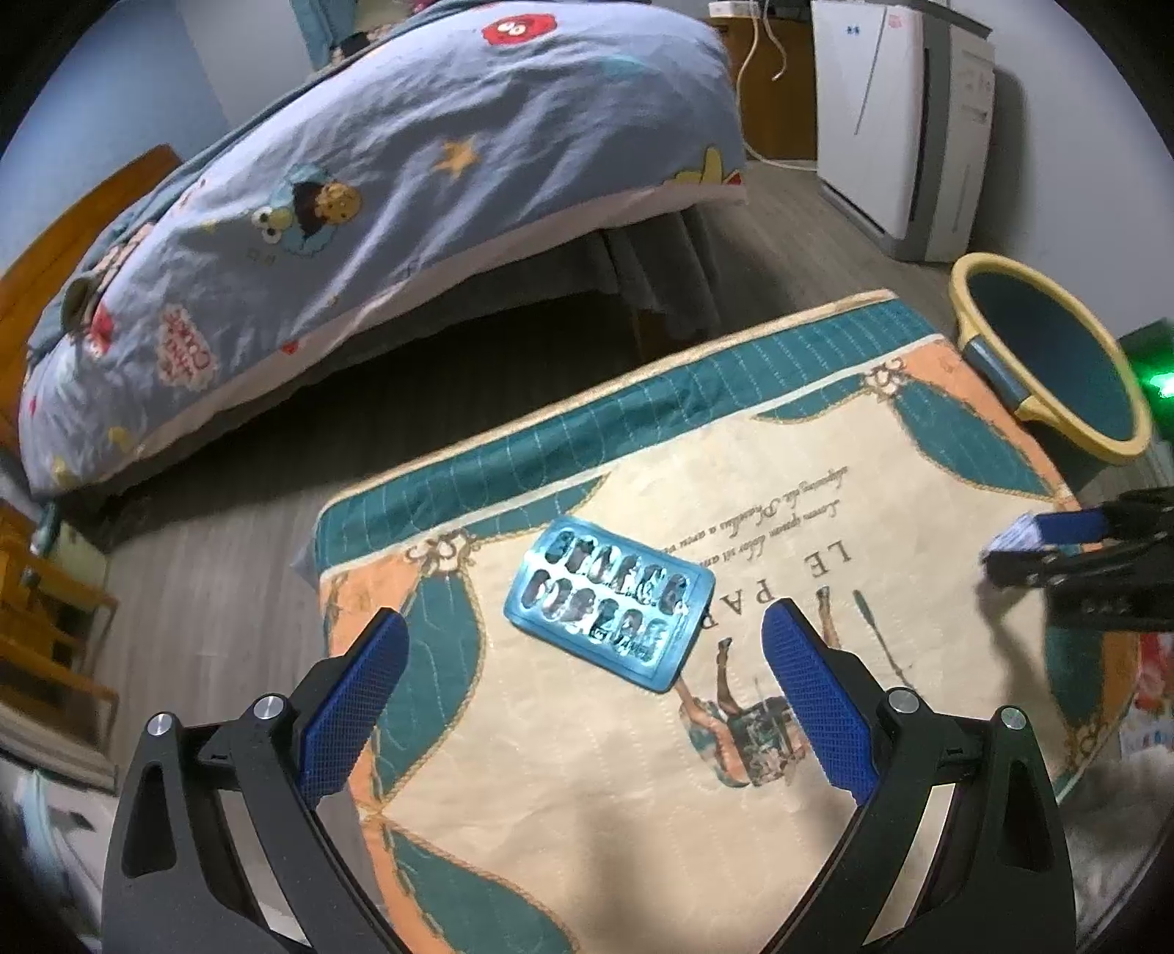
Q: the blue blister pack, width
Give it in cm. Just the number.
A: 7
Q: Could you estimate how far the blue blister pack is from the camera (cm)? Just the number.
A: 22
